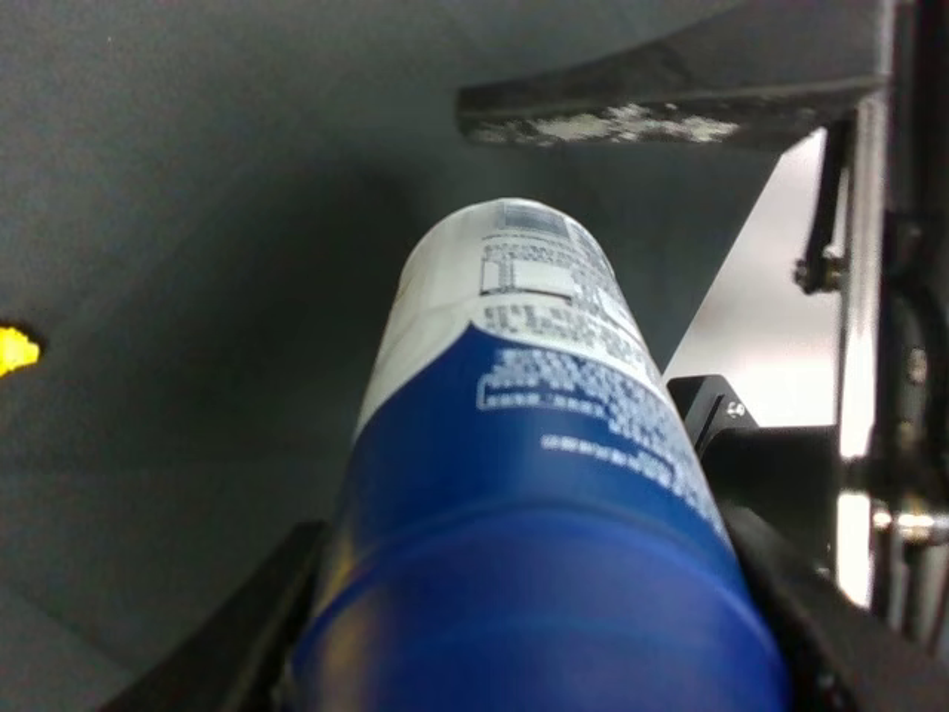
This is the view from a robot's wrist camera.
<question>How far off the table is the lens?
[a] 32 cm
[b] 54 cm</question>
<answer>a</answer>
